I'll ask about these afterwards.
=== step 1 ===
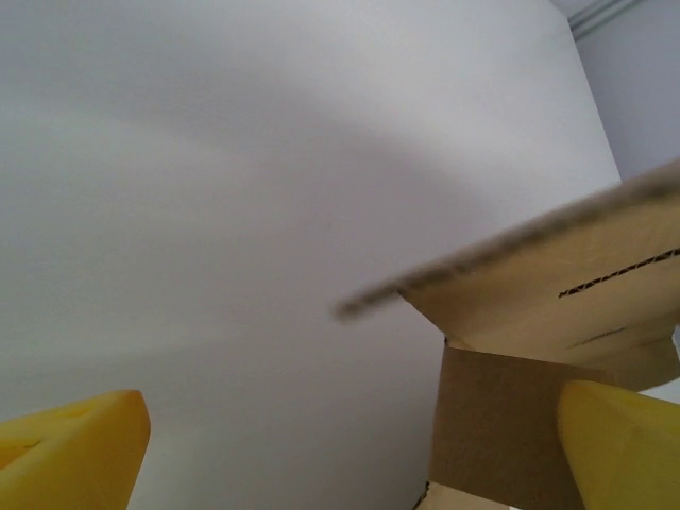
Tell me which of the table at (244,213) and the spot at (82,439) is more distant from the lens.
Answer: Between the table at (244,213) and the spot at (82,439), the greater distance from the camera belongs to the table at (244,213).
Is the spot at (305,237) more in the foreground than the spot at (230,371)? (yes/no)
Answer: No.
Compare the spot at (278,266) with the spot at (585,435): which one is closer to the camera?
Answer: Depth-wise, of the spot at (278,266) and the spot at (585,435), the nearer is the spot at (585,435).
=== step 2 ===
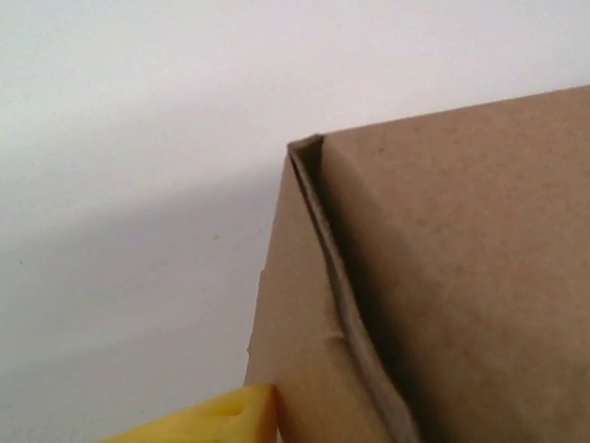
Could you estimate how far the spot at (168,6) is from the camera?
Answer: In camera coordinates, the spot at (168,6) has a depth of 232 millimetres.
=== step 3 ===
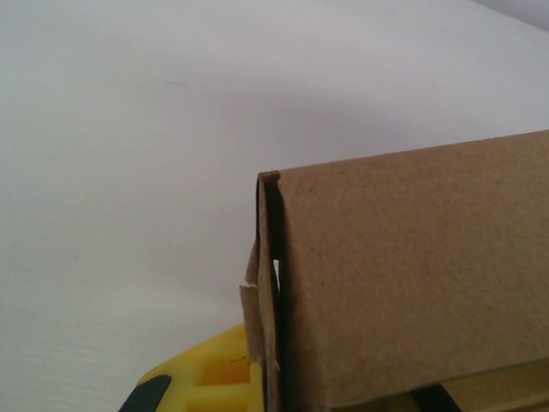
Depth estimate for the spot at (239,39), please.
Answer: The spot at (239,39) lies at roughly 309 millimetres from the camera.
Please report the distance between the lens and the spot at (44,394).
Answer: The spot at (44,394) sits 175 millimetres from the camera.
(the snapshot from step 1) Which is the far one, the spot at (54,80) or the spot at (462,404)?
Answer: Of the spot at (54,80) and the spot at (462,404), the one farther from the camera is the spot at (54,80).
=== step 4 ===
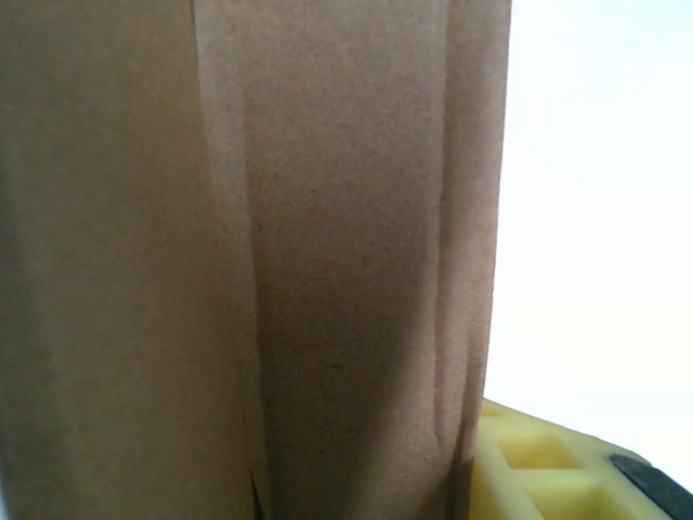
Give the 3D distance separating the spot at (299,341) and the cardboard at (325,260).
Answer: Straight-line distance, the spot at (299,341) to the cardboard at (325,260): 14 millimetres.
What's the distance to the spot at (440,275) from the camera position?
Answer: Measured from the camera, the spot at (440,275) is 64 millimetres away.
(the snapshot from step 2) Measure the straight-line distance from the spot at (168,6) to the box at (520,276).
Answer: The box at (520,276) lies at a distance from the spot at (168,6) of about 224 millimetres.
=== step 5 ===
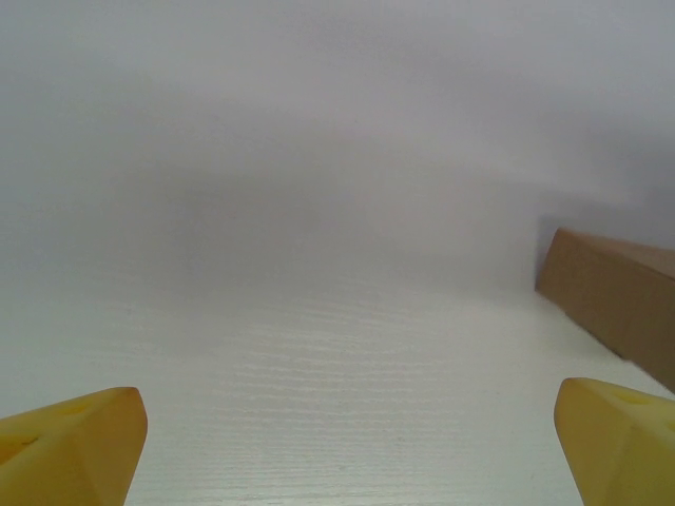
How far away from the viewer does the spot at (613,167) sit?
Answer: The spot at (613,167) sits 300 millimetres from the camera.
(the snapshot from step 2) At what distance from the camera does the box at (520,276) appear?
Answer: The box at (520,276) lies at roughly 56 millimetres from the camera.
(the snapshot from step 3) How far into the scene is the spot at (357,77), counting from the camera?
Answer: The spot at (357,77) has a depth from the camera of 338 millimetres.
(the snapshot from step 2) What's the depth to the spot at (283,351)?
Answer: Relative to the camera, the spot at (283,351) sits at a depth of 84 millimetres.
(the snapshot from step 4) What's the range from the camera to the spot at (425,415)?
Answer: The depth of the spot at (425,415) is 68 millimetres.
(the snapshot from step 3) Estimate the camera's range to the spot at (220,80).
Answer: As far as I can tell, the spot at (220,80) is 285 millimetres from the camera.
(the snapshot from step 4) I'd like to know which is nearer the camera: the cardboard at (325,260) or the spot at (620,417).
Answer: Checking the cardboard at (325,260) against the spot at (620,417), the one with less depth is the cardboard at (325,260).
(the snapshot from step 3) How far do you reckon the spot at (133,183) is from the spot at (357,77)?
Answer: A string stretched from the spot at (133,183) to the spot at (357,77) would measure 232 millimetres.
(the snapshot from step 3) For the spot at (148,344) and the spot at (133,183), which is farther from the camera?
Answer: Given the spot at (148,344) and the spot at (133,183), the farther one from the lens is the spot at (133,183).
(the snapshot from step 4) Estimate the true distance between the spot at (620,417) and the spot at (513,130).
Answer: The straight-line distance between the spot at (620,417) and the spot at (513,130) is 130 millimetres.
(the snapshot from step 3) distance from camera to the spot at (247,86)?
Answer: The spot at (247,86) sits 292 millimetres from the camera.
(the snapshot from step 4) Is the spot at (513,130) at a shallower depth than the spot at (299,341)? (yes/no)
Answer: No.
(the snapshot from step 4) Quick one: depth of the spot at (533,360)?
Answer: The camera sees the spot at (533,360) at a depth of 183 millimetres.
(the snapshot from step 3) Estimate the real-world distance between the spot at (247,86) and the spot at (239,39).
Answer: The estimated distance from the spot at (239,39) to the spot at (247,86) is 51 millimetres.
